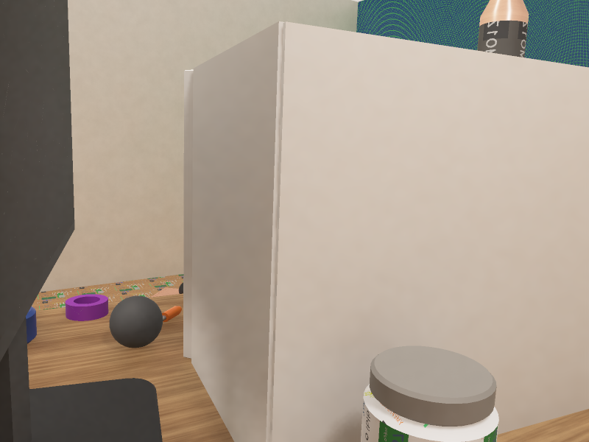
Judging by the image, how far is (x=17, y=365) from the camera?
31.5 cm

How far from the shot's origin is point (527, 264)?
387 millimetres

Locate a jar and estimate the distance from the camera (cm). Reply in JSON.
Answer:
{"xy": [428, 398], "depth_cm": 23.6}

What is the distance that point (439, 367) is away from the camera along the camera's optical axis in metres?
0.268

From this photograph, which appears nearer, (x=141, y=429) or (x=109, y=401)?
(x=141, y=429)

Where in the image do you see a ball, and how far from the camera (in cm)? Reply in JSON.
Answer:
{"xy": [135, 321], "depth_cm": 51.8}

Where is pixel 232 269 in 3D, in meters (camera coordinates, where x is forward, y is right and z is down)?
(0.372, -0.047, 0.037)

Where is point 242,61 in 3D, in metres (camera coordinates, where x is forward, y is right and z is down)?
(0.336, -0.036, -0.109)

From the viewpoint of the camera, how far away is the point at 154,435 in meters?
0.367

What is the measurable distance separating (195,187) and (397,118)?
0.229 metres

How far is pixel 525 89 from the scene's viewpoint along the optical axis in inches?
14.06

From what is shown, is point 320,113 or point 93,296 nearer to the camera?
point 320,113

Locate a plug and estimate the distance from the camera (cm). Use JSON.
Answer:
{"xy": [171, 313], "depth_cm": 63.0}

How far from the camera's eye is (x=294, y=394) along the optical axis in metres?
0.315

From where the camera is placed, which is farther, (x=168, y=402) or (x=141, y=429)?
(x=168, y=402)

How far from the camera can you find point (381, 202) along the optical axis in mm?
320

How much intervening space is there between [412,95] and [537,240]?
6.54 inches

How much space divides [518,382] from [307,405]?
19.5 cm

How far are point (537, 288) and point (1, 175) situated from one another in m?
0.382

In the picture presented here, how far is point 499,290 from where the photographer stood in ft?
1.241
